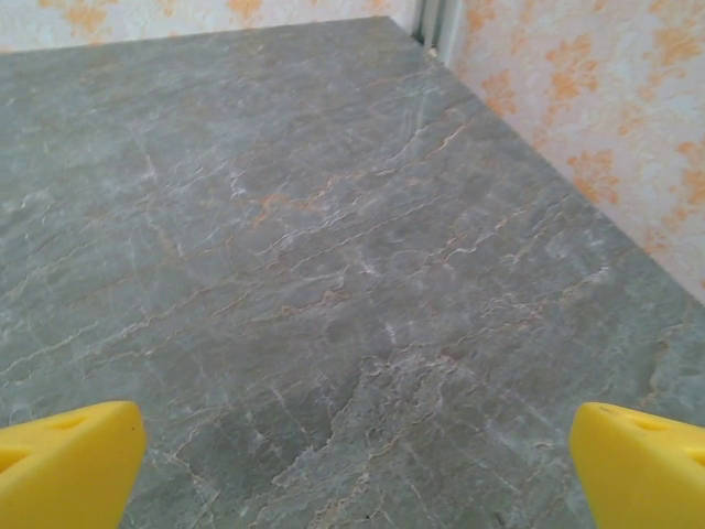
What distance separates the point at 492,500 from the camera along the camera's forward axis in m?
0.168

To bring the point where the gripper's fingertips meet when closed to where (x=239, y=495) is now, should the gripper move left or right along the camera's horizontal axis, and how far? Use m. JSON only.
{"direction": "left", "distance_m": 0.045}

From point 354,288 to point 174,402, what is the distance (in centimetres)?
10.1

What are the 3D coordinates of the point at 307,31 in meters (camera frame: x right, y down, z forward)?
(-0.050, -0.236, 0.440)

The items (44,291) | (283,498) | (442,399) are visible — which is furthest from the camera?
(44,291)

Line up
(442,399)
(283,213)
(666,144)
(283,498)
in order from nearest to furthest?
(283,498), (442,399), (283,213), (666,144)

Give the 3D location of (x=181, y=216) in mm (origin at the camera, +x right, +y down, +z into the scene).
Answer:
(-105, -27, 257)

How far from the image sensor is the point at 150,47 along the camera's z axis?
0.397 metres

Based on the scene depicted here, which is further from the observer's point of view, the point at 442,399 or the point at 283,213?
the point at 283,213

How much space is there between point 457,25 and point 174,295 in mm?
425

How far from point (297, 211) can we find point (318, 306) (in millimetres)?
72

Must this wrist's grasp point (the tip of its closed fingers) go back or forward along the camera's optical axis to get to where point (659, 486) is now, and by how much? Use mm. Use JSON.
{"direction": "back", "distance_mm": 25}

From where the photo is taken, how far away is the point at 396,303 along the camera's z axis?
0.226 meters

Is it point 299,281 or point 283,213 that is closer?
point 299,281

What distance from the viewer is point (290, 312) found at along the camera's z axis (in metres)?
0.218

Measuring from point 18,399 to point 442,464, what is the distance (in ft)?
0.594

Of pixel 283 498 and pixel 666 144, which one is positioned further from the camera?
pixel 666 144

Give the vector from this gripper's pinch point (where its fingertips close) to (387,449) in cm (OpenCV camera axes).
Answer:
(1.2, 4.3, 8.5)

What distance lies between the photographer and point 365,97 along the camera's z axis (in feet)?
1.183

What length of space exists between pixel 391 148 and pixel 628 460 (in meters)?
0.268

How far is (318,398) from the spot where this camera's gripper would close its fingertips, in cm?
10.2

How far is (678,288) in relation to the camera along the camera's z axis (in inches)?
9.64

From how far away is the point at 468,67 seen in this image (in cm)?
46.7

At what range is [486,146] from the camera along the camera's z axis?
0.325 metres

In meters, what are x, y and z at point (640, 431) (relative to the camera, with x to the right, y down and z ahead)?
(0.050, 0.030, 0.076)

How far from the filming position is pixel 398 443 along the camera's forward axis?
0.180 m

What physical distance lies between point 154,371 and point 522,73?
15.40 inches
